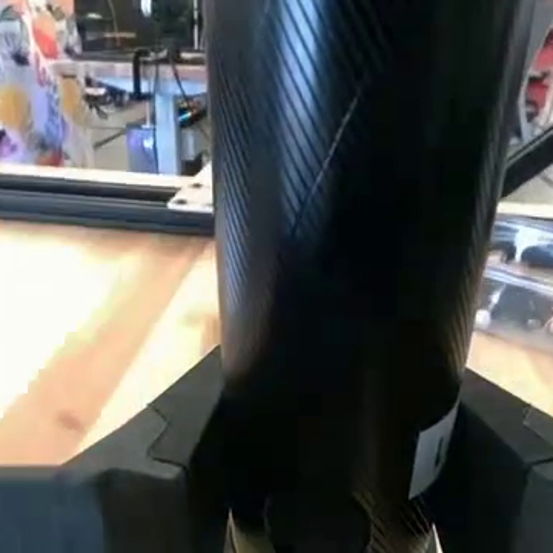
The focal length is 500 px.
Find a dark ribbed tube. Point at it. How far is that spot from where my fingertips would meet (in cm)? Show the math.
Where the fingertips would meet: at (323, 367), depth: about 11.0 cm
Dark ribbed tube: at (363, 86), depth: about 5.2 cm
Ahead = object depth - fingertip depth = 5.2 - 11.0 = -5.8 cm
Right of the fingertips: about -0.1 cm
Down from the fingertips: about -3.9 cm
Straight-line distance = sqrt(ahead^2 + right^2 + down^2) = sqrt((-5.8)^2 + (-0.1)^2 + (-3.9)^2) = 7.0 cm
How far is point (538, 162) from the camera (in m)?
0.370
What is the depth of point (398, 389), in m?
0.067
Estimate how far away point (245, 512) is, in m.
0.080
